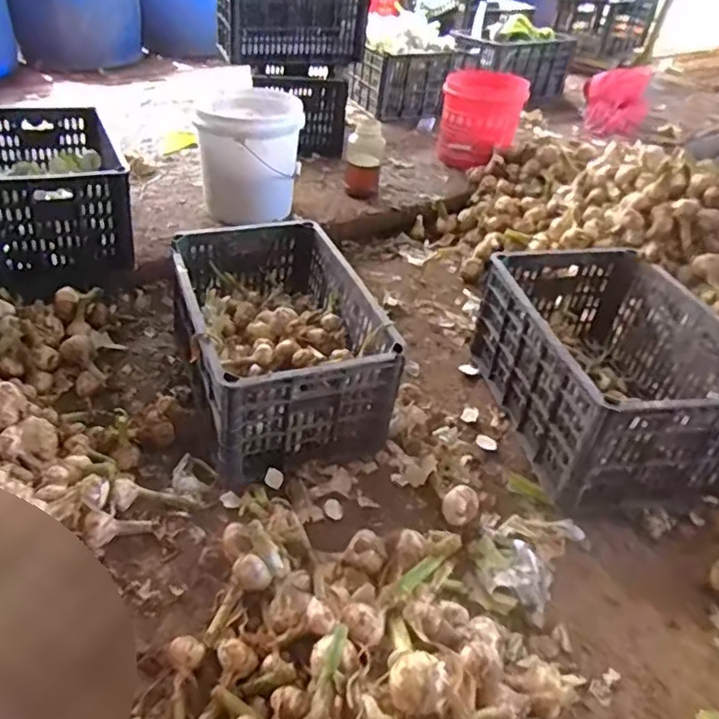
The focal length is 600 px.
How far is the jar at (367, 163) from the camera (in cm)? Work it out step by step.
Opposite edges: (370, 118), (357, 198)
True size ≈ 20.8 cm
Apparent size = √((370 - 357)² + (198 - 118)²) = 81 px
Depth = focal length · true size / apparent size = 600 · 20.8 / 81 = 154.1 cm
